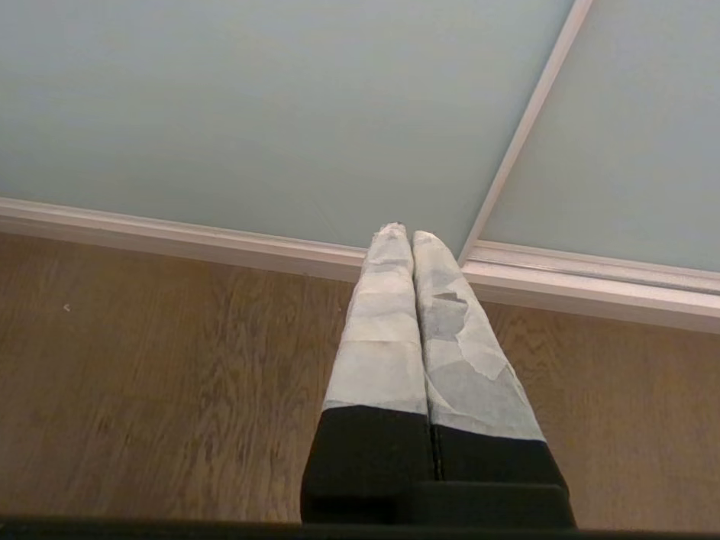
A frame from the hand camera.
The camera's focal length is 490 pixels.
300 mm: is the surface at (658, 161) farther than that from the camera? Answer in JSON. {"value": true}
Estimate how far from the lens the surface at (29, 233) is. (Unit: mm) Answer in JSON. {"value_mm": 770}
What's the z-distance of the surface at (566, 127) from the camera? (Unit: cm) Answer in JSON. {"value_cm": 44.7}
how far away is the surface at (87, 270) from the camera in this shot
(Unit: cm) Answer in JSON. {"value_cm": 75.3}
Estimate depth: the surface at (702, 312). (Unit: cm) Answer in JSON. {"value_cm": 70.7}
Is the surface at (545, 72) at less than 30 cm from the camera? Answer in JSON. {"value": false}
